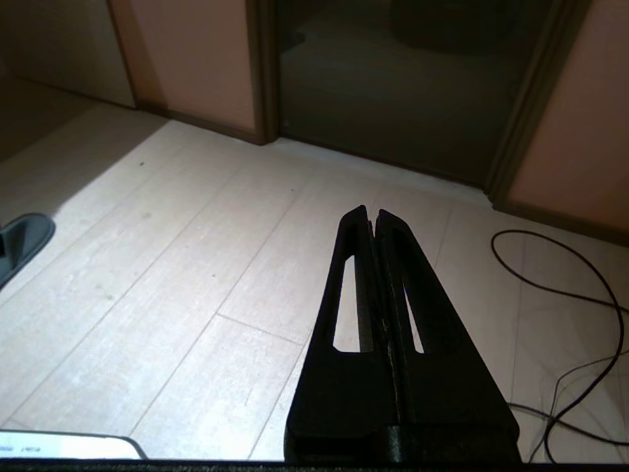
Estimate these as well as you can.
pixel (89,345) range from camera: 830 mm
point-to-point distance pixel (89,345)–pixel (529,417): 834 mm
pixel (342,21) camera depth: 1018 mm
